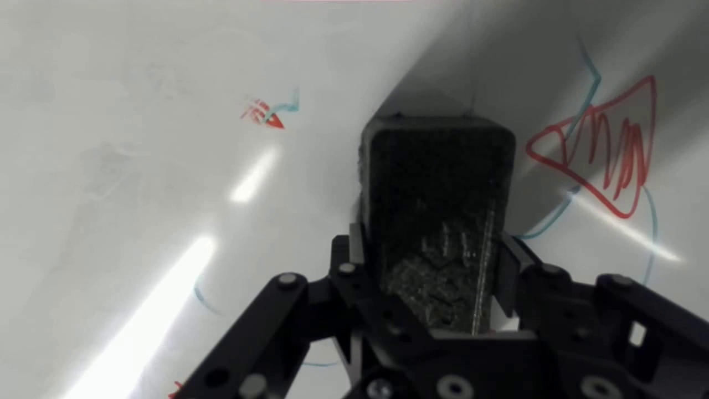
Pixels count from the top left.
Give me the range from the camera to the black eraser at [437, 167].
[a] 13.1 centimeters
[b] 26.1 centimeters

[a] 13.1 centimeters

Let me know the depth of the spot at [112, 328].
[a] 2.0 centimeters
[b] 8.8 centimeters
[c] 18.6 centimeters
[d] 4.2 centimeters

[c] 18.6 centimeters

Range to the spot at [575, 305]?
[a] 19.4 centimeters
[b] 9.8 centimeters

[b] 9.8 centimeters

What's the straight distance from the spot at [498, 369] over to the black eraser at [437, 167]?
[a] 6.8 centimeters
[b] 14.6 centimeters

[a] 6.8 centimeters

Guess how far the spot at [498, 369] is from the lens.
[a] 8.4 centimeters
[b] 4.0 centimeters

[a] 8.4 centimeters

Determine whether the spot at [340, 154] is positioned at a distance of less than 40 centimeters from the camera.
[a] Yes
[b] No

[a] Yes

